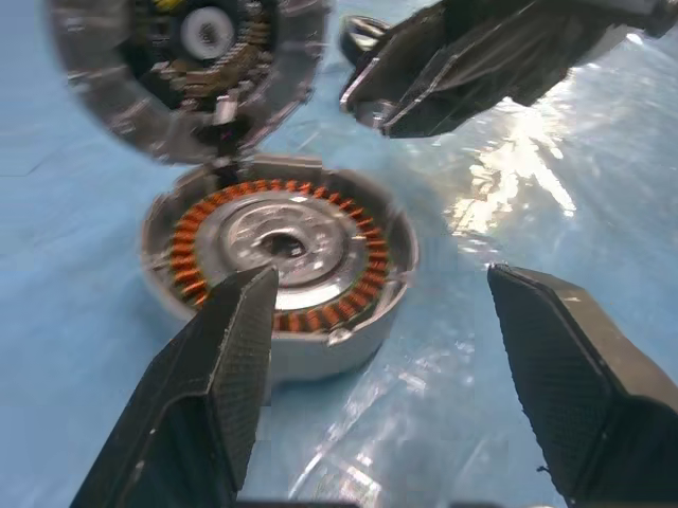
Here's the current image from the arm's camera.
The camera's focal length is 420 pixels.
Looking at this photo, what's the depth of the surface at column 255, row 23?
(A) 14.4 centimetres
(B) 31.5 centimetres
(A)
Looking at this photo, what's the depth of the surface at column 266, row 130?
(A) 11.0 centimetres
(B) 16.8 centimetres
(B)
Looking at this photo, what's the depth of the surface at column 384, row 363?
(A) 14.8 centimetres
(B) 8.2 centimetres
(A)
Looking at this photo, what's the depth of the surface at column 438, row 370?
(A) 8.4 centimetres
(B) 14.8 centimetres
(B)
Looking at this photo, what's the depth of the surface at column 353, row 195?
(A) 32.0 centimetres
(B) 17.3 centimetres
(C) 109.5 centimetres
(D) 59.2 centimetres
(B)
